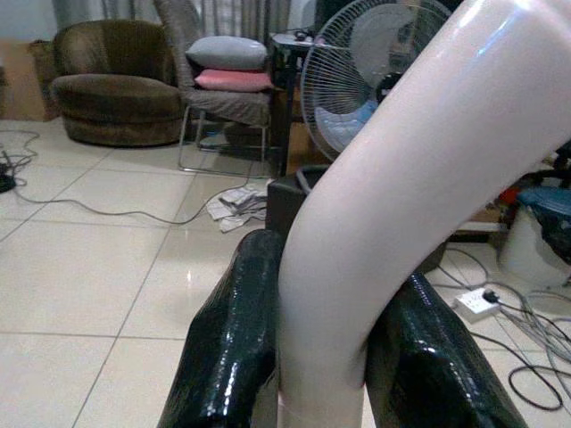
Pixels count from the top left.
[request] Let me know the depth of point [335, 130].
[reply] 94.1 cm.
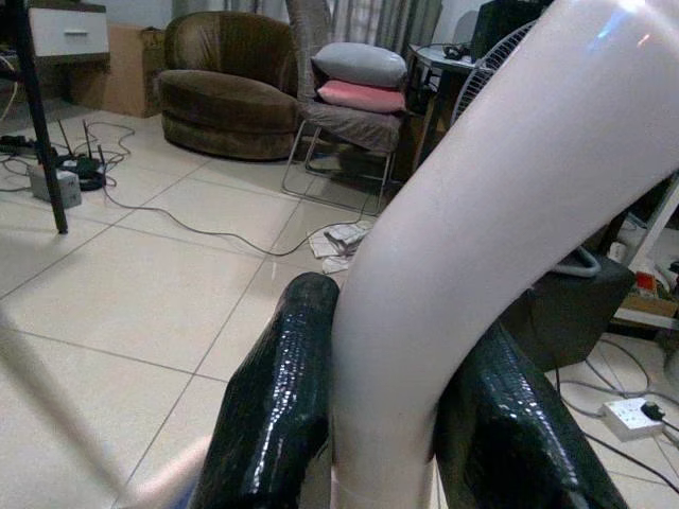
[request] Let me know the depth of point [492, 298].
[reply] 6.2 cm.
